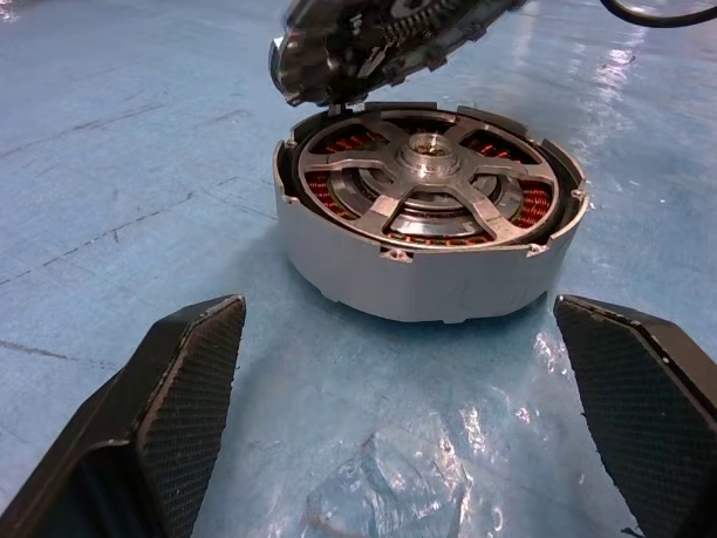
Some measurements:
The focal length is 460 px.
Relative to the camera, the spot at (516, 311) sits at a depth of 13.8 cm.
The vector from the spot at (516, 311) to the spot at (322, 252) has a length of 6.2 cm.
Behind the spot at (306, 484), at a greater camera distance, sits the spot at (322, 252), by 2.3 cm.
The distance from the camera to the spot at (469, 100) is 26.2 cm.
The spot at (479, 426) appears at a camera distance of 11.0 cm.
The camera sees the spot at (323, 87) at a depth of 13.9 cm.
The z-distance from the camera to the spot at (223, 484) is 9.7 cm.
